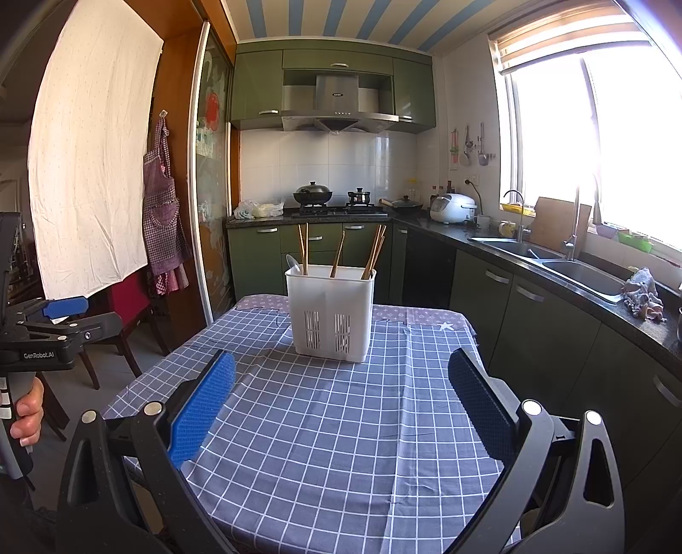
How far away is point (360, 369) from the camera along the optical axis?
17.08 inches

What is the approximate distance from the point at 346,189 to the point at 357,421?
2.309 m

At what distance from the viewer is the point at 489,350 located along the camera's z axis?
94.2 centimetres

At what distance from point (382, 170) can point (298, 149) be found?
2.715 feet

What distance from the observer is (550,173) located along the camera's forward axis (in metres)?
1.075

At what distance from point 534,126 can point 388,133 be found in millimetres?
1461

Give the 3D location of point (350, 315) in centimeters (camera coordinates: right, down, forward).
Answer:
(1.9, 5.6, 42.0)

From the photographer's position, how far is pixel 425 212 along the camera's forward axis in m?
2.149

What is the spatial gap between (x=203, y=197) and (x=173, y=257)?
16.50 inches

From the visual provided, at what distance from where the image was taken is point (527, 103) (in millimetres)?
1090

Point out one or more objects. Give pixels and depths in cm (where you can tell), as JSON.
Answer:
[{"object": "blue checked cloth", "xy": [341, 426], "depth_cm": 31.6}, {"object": "pale spoon", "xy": [293, 264]}]

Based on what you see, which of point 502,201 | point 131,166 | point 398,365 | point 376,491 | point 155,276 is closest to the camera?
point 376,491

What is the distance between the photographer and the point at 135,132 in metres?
0.898

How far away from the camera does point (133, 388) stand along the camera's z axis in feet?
1.091

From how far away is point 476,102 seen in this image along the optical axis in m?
1.431

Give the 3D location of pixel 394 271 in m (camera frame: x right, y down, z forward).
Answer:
(0.442, -0.080, 2.066)

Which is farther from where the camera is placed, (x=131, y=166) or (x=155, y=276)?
(x=155, y=276)

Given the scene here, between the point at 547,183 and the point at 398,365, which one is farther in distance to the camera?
the point at 547,183
